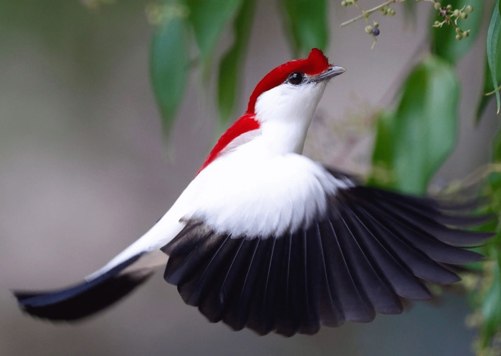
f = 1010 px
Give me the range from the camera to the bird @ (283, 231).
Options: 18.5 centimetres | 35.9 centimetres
35.9 centimetres

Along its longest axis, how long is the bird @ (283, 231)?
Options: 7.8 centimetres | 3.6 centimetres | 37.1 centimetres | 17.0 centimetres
17.0 centimetres

